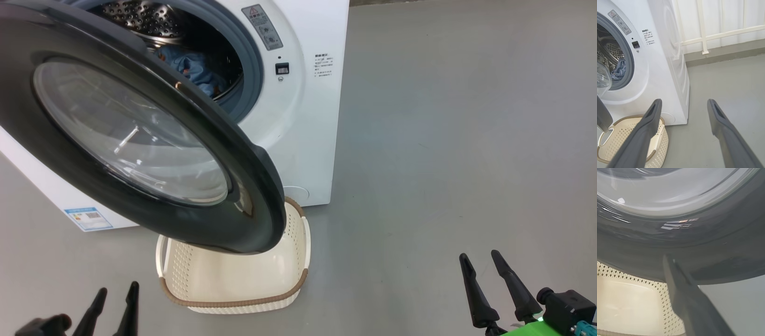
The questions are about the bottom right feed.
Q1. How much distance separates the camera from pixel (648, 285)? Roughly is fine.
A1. 58 cm from the camera.

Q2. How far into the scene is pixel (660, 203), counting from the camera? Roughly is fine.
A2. Depth: 42 cm.

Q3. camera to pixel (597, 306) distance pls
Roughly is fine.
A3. I'd estimate 48 cm.

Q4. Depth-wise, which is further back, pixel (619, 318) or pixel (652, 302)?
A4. I think pixel (652, 302).

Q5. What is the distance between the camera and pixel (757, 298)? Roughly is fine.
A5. Looks like 72 cm.

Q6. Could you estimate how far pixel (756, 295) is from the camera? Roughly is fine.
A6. Roughly 73 cm from the viewpoint.

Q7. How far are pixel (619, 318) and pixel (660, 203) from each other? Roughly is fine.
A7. Just about 30 cm.

